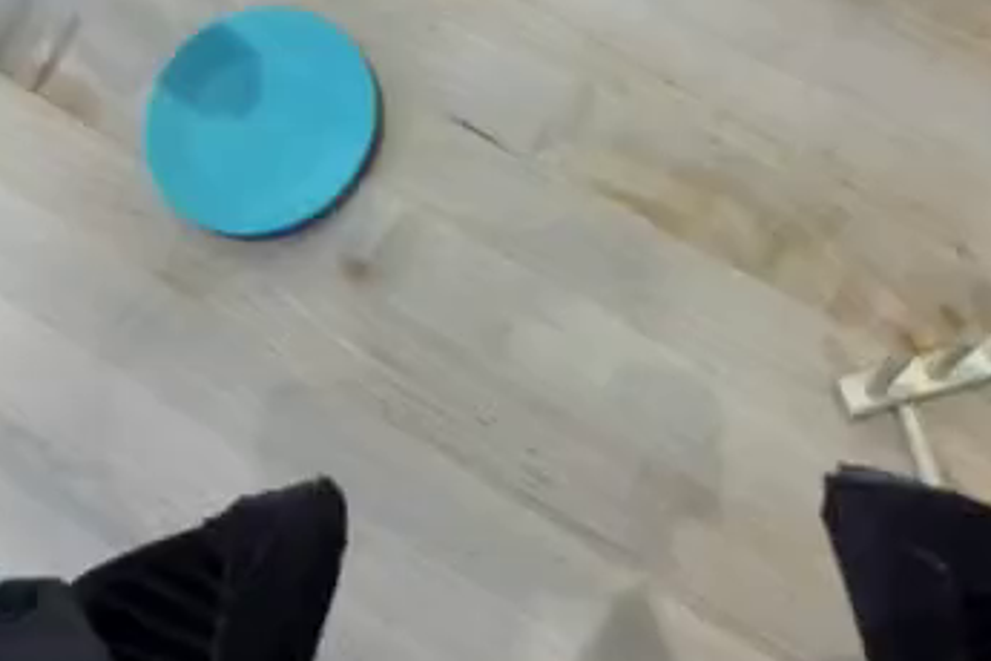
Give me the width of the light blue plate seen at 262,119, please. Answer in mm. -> 114 mm
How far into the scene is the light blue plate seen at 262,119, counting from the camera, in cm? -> 49.8 cm
